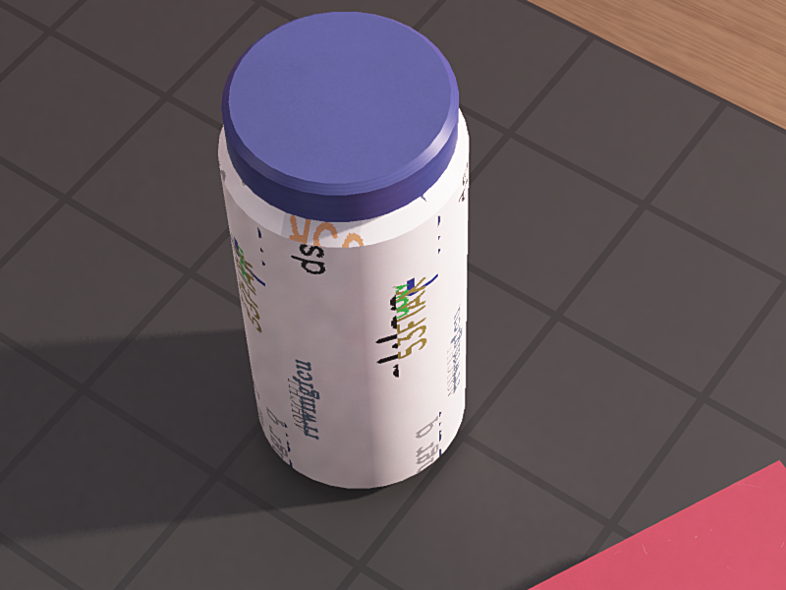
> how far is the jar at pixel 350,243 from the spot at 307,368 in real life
about 62mm
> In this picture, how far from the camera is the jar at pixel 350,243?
about 480mm
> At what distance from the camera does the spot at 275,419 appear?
about 570mm
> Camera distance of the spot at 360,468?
about 572mm
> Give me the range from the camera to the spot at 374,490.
about 589mm
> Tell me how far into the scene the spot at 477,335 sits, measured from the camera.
about 619mm
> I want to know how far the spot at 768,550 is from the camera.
about 529mm
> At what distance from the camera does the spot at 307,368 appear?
about 531mm
